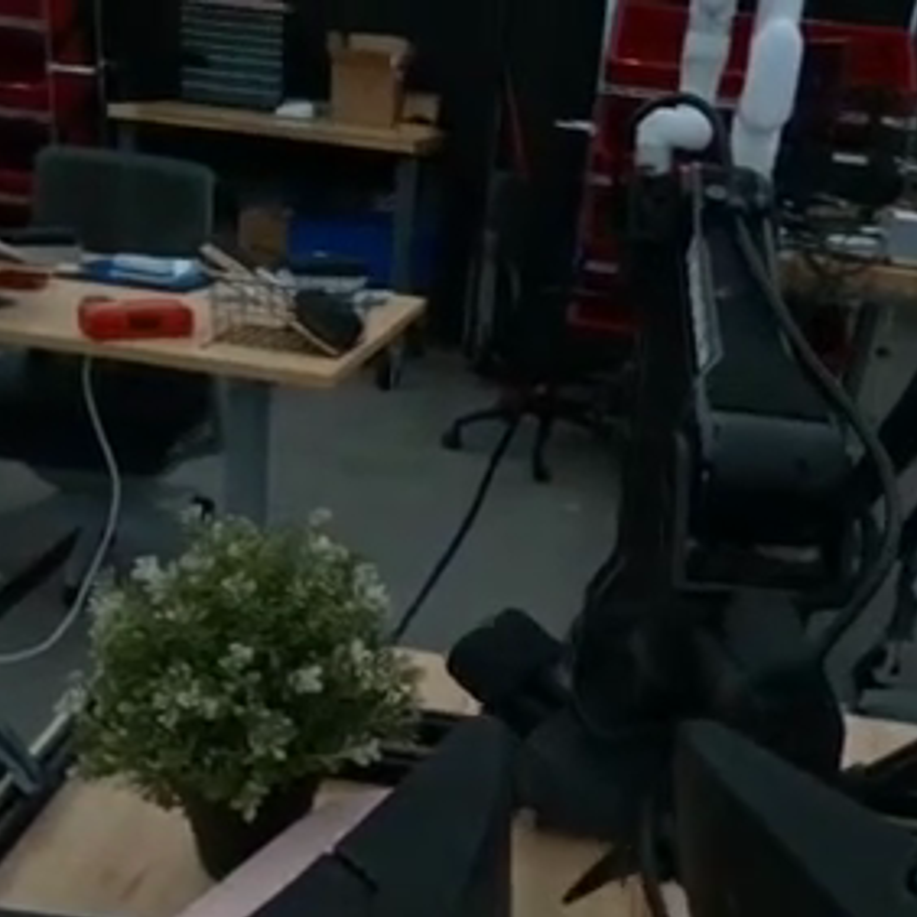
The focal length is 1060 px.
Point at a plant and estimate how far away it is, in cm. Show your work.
Pixel: (245, 694)
Edge pixels: (80, 733), (384, 594)
Size in the image = sqrt((384 - 80)**2 + (733 - 594)**2) = 334 px
True size ~ 17.8 cm
Distance = focal length * true size / size in the image = 1060 * 17.8 / 334 = 56.5 cm
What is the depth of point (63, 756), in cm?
71.3
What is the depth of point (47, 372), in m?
2.65
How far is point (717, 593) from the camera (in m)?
0.45
